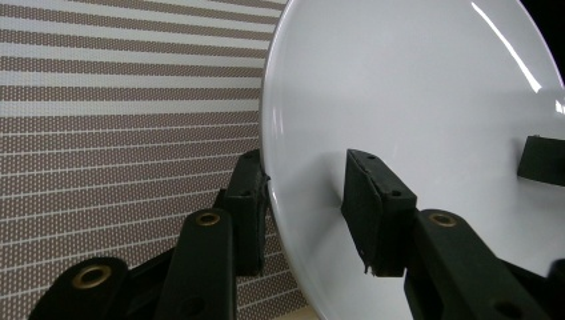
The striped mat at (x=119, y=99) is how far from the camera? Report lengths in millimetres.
201 mm

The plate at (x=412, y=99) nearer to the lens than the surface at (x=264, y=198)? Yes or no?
no

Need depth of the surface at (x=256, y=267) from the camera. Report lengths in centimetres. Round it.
8 cm

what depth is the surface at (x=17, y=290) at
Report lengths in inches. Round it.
6 in

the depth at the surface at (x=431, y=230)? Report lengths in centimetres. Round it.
7 cm

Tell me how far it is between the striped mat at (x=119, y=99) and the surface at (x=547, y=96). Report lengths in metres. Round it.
0.27 m

